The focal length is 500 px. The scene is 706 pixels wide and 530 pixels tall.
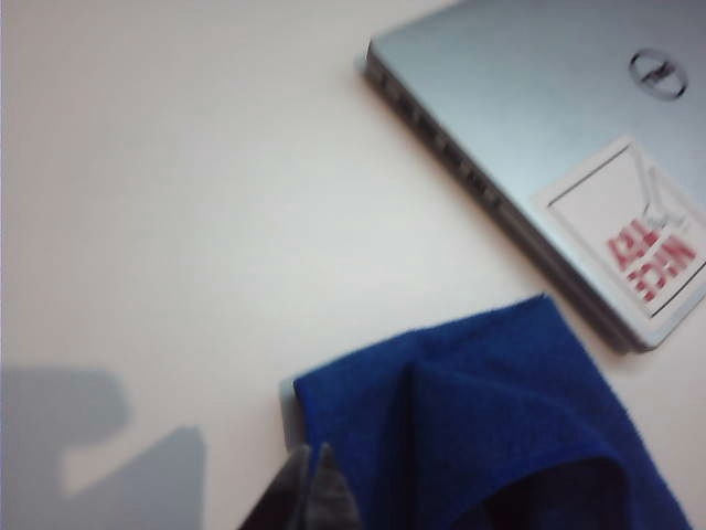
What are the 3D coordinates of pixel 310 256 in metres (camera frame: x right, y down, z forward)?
(-0.026, -0.005, 0.248)

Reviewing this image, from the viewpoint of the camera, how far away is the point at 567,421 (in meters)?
0.174

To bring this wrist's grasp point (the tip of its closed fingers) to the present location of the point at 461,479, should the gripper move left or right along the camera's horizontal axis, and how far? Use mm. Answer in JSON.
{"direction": "right", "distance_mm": 42}

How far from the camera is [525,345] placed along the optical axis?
0.231m

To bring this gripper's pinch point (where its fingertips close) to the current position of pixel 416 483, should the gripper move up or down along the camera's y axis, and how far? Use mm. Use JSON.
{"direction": "down", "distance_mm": 43}

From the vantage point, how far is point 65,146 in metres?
0.246

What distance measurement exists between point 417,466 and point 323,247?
0.112m

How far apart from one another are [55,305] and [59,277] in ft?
0.042

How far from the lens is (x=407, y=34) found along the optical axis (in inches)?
11.66

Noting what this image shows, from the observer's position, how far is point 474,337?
0.768ft

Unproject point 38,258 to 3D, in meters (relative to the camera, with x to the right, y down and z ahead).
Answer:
(-0.143, -0.003, 0.221)

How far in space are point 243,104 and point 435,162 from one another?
0.112 meters

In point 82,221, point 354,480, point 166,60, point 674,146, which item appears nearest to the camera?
point 354,480

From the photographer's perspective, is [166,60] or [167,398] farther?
[166,60]

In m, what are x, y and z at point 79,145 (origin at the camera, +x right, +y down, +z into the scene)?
(-0.139, -0.060, 0.248)

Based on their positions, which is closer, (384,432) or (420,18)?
(384,432)

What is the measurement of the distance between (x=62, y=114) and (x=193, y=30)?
0.295 ft

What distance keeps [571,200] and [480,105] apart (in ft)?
0.242

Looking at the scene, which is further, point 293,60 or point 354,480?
point 293,60

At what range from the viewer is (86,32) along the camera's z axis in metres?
0.278

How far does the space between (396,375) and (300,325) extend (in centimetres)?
5.0

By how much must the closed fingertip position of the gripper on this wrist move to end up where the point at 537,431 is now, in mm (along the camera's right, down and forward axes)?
(69, 18, 76)

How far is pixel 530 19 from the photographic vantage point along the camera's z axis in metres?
0.325

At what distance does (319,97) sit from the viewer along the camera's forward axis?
0.291 metres

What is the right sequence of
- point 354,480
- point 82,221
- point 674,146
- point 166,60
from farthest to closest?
point 674,146 → point 166,60 → point 82,221 → point 354,480

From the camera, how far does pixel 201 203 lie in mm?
248

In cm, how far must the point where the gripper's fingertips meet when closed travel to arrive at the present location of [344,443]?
11.3
